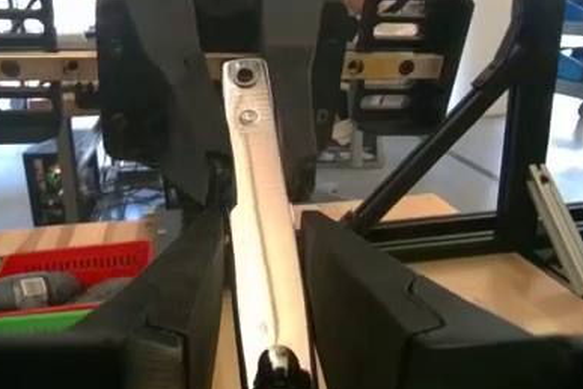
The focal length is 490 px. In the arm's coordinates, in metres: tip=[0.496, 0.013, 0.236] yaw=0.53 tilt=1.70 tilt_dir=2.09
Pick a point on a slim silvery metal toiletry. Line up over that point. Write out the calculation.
Slim silvery metal toiletry: pixel (261, 214)
Where the gripper would land: (268, 228)
Gap right in the image ≈ -0.002 m
Gap up in the image ≈ -0.009 m, ignoring height (the point only appears above the landing spot because of the viewpoint)
Image right, in the arm's axes = (cos(yaw), sin(yaw)) = (cos(0.53), sin(0.53)) = (0.863, 0.506)
Image up, in the arm's axes = (-sin(yaw), cos(yaw)) = (-0.506, 0.863)
Move = gap right * image right + gap up * image up = -0.002 * (0.863, 0.506) + (-0.009) * (-0.506, 0.863) = (0.003, -0.009) m
Goal = tip + move = (0.496, 0.013) + (0.003, -0.009) = (0.499, 0.004) m
Length of the move = sqrt(0.003^2 + (-0.009)^2) = 0.009 m
Lined up before moving (within 0.02 m)? 0.009 < 0.02, so yes
